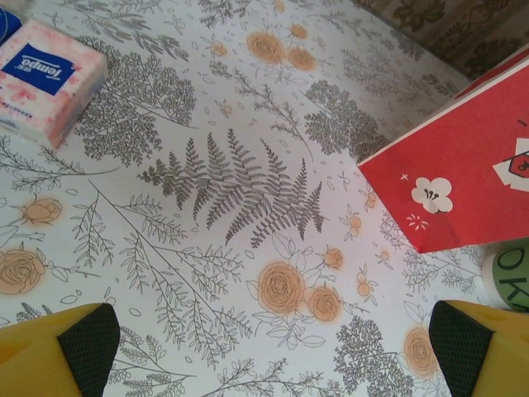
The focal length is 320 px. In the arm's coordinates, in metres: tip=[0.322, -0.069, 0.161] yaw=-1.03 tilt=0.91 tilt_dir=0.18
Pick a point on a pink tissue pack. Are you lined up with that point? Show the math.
Pink tissue pack: at (52, 74)
Going straight down, the gripper lands at: (183, 324)
Gap right in the image ≈ -0.104 m
Gap up in the image ≈ 0.153 m
Image right, in the arm's axes = (cos(yaw), sin(yaw)) = (cos(-1.03), sin(-1.03)) = (0.515, -0.857)
Image up, in the arm's axes = (-sin(yaw), cos(yaw)) = (0.857, 0.515)
Move = gap right * image right + gap up * image up = -0.104 * (0.515, -0.857) + 0.153 * (0.857, 0.515) = (0.078, 0.168) m
Target = tip + move = (0.322, -0.069) + (0.078, 0.168) = (0.400, 0.099) m
Distance to move = sqrt(0.078^2 + 0.168^2) = 0.185 m
Lined up (within 0.02 m)? 0.185 >= 0.02, so no
